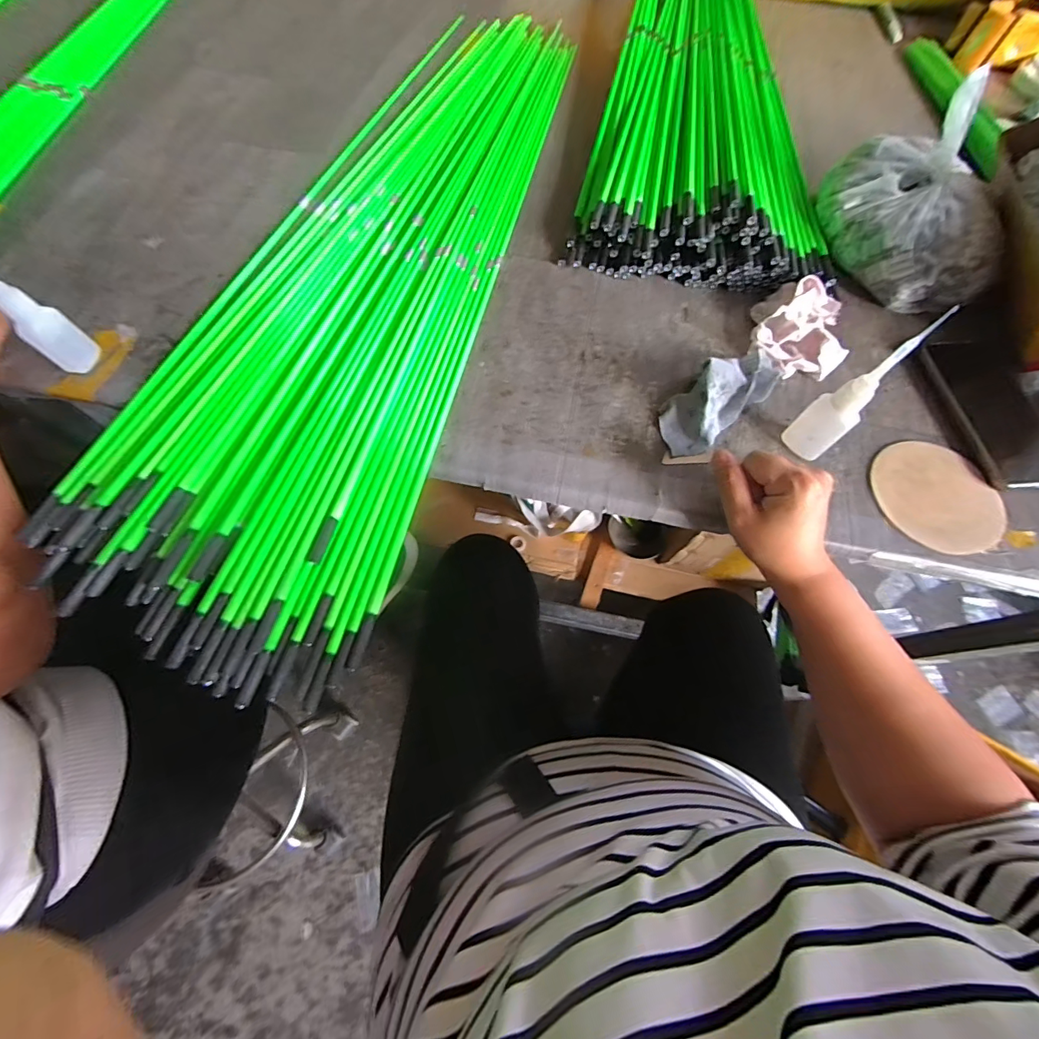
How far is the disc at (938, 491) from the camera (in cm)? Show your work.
Endpoints: (886, 446), (990, 552)
Actual span ≈ 13.0 cm
Span in pixels = √((990 - 886)² + (552 - 446)²) = 148 px
Focal length ≈ 440 px
Depth = focal length · actual span / span in pixels = 440 · 13.0 / 148 = 38.6 cm
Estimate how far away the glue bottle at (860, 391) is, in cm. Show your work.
Endpoints: (801, 459), (954, 305)
Actual span ≈ 16.8 cm
Span in pixels = √((954 - 801)² + (459 - 305)²) = 217 px
Depth = focal length · actual span / span in pixels = 440 · 16.8 / 217 = 34.1 cm
